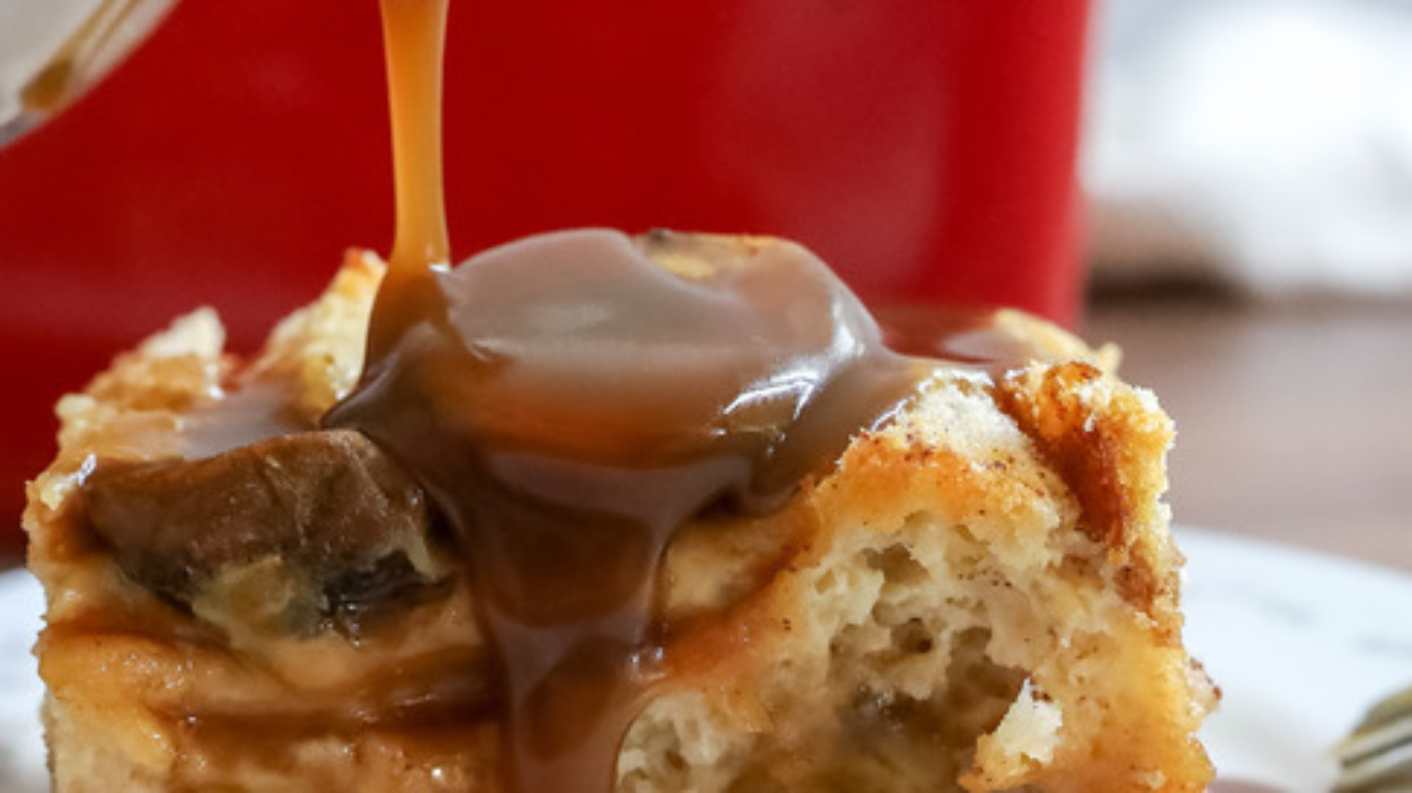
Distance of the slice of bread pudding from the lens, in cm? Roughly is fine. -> approximately 28 centimeters
